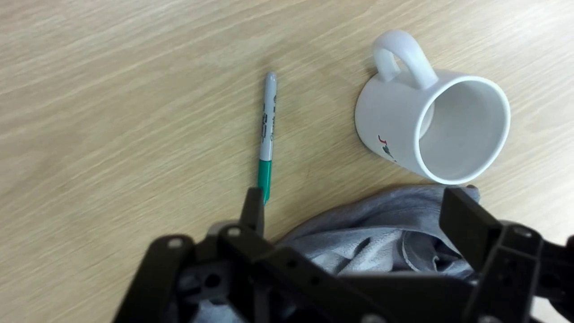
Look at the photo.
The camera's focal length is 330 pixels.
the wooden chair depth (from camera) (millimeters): no wooden chair in this image
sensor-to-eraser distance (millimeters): not visible
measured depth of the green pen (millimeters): 318
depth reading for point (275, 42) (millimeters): 303
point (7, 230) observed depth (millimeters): 298
